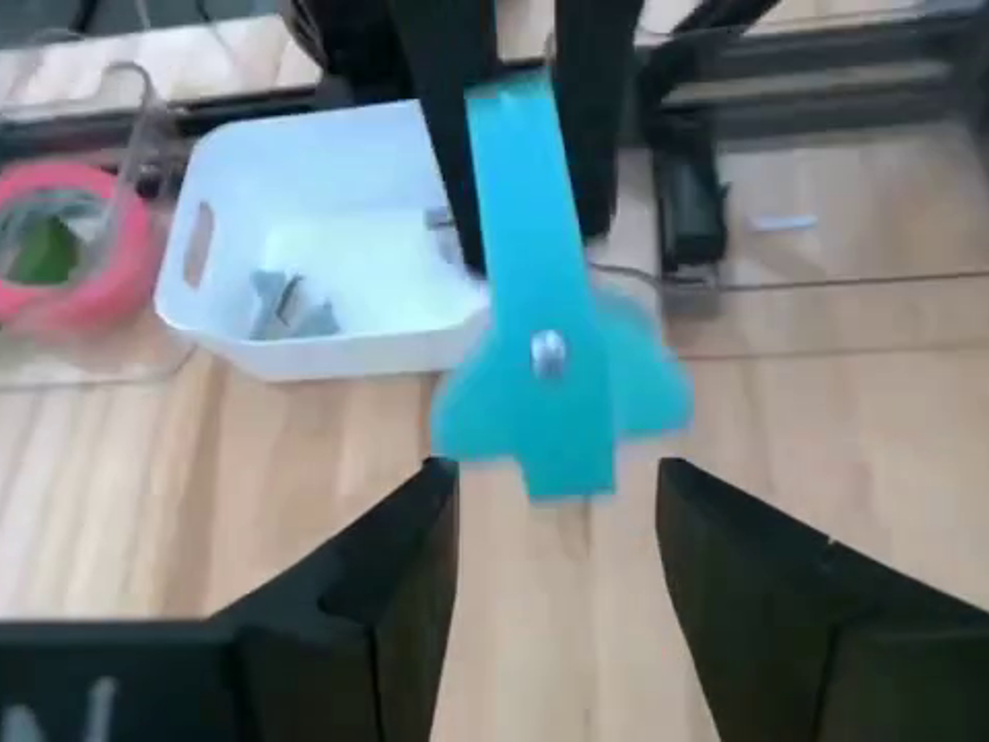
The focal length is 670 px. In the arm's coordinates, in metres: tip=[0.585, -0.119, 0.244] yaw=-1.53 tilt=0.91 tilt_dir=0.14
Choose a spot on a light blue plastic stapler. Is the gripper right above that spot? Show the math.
Light blue plastic stapler: pixel (567, 384)
Spot straight below the gripper: (593, 682)
Error right in the image ≈ 0.002 m
Error up in the image ≈ 0.011 m
Image right, in the arm's axes = (cos(yaw), sin(yaw)) = (cos(-1.53), sin(-1.53)) = (0.041, -0.999)
Image up, in the arm's axes = (-sin(yaw), cos(yaw)) = (0.999, 0.041)
Move = error right · image right + error up · image up = 0.002 · (0.041, -0.999) + 0.011 · (0.999, 0.041) = (0.011, -0.002) m
Goal = tip + move = (0.585, -0.119) + (0.011, -0.002) = (0.596, -0.121) m
Distance to move = √(0.011² + (-0.002)²) = 0.011 m
Lined up (within 0.02 m)? 0.011 < 0.02, so yes
